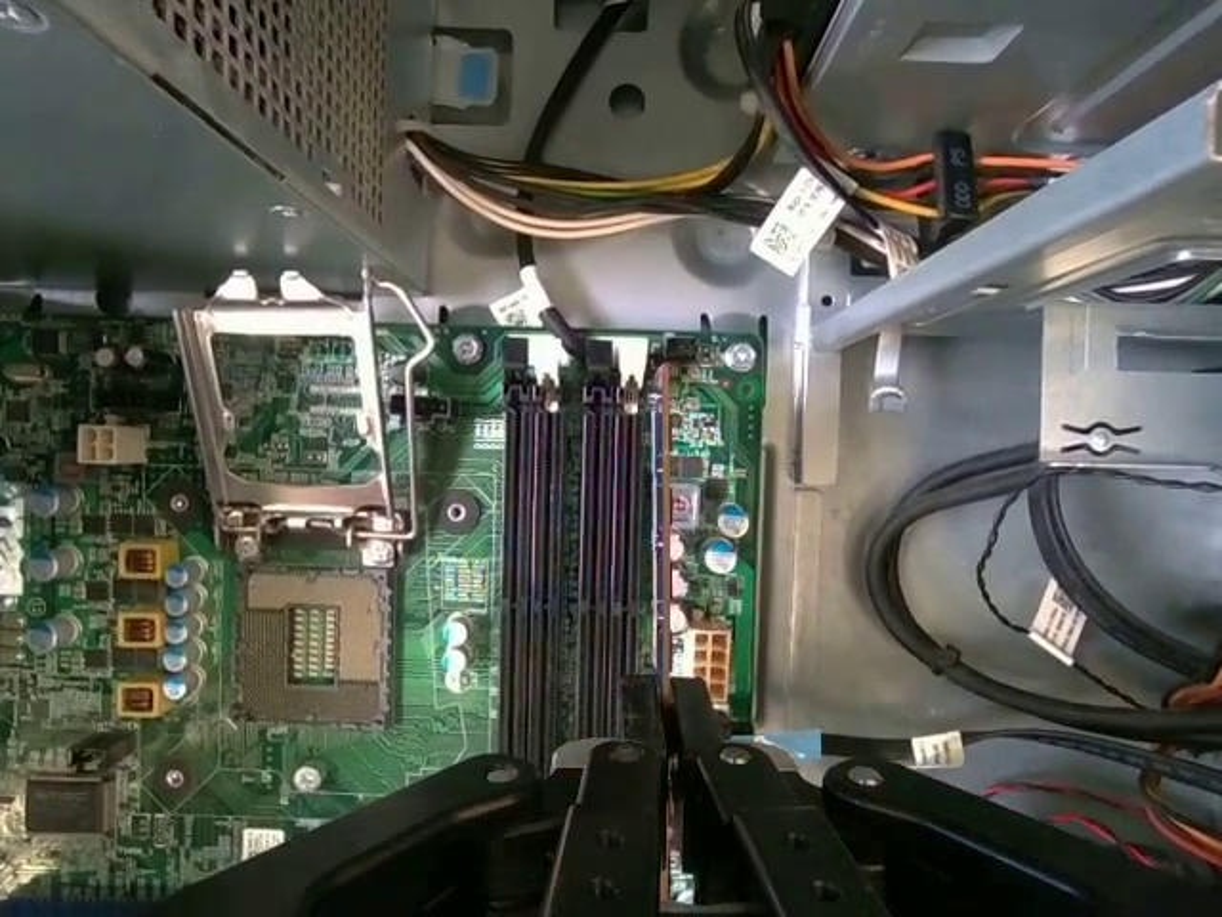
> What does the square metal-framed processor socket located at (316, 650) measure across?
roughly 4.0 centimeters
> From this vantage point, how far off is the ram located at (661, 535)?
roughly 19.6 centimeters
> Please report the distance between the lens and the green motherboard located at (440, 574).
roughly 20.2 centimeters
